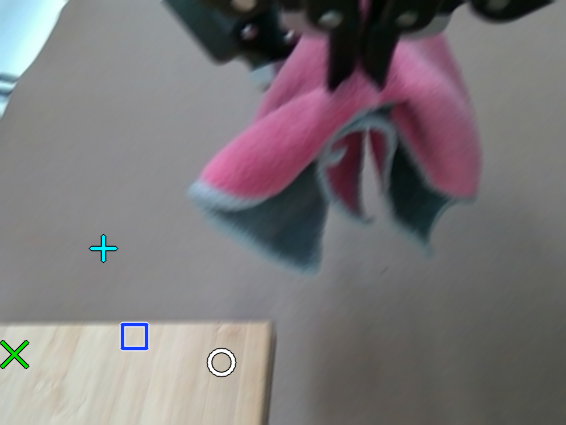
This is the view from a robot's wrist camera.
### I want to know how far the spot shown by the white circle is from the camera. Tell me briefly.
Depth: 392 millimetres.

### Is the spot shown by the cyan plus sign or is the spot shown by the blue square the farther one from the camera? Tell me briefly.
Looks like the spot shown by the cyan plus sign.

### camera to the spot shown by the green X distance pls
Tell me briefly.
Maybe 430 millimetres.

